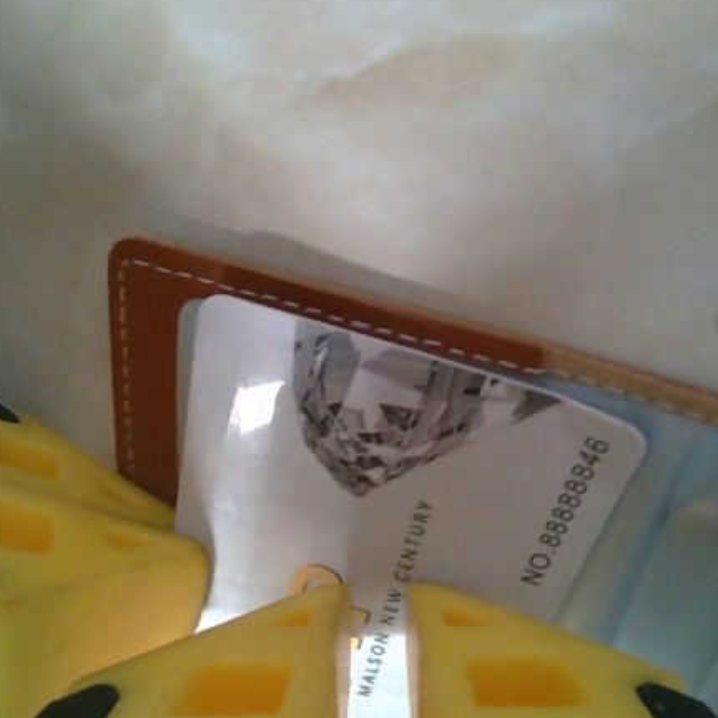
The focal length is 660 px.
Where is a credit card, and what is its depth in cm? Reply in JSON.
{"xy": [391, 444], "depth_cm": 8.3}
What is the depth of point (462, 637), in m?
0.073
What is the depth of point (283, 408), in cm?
8.5
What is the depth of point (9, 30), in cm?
8.3
